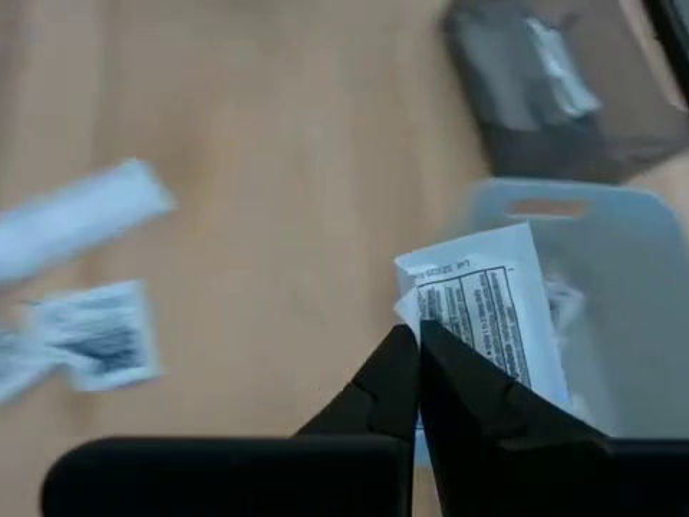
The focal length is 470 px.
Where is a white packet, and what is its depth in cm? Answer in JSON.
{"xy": [89, 325], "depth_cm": 21.8}
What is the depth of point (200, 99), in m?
0.281
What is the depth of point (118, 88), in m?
0.267
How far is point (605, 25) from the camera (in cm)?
37.6
